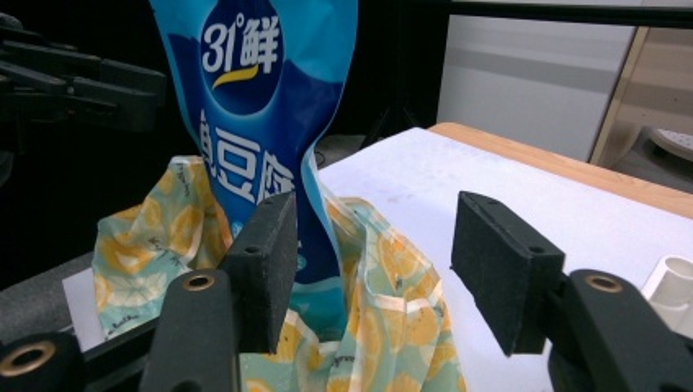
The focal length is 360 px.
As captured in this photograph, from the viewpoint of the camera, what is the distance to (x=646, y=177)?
1477 mm

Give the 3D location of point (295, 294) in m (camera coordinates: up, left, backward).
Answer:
(-0.060, 0.030, -0.213)

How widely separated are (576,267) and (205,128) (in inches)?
12.69

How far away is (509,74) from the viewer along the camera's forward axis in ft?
4.66

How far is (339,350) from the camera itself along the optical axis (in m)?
0.21

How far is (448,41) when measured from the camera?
155.9cm

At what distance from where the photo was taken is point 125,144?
112.3cm

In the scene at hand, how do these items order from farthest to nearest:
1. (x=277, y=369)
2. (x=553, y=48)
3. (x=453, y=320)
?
(x=553, y=48) > (x=453, y=320) > (x=277, y=369)

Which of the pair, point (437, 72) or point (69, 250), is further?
point (437, 72)

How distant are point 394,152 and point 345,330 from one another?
0.34m

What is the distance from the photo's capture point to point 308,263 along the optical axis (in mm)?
199

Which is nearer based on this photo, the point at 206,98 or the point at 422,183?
the point at 206,98

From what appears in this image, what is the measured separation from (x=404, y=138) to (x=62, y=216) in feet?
3.71

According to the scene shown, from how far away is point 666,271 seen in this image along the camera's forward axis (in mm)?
199

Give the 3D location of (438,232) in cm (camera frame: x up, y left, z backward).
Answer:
(-3.8, -9.5, -36.2)

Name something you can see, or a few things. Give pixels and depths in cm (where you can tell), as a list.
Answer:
- lemon bag [384, 294]
- pouch [254, 106]: 18.5 cm

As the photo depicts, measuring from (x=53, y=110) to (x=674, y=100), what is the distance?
153.0 cm

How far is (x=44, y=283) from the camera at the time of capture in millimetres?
1245
